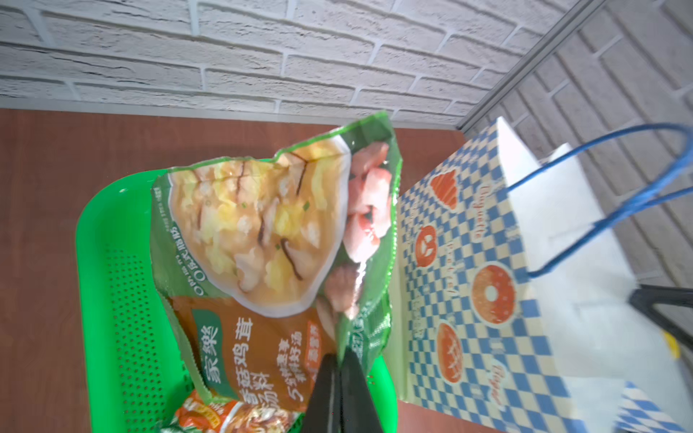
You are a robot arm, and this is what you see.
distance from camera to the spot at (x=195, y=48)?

370 millimeters

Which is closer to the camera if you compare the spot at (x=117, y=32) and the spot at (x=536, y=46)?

the spot at (x=117, y=32)

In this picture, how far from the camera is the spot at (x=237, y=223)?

103 millimeters

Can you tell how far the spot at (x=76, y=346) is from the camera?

273 millimeters

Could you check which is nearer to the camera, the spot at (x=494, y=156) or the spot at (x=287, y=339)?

the spot at (x=287, y=339)

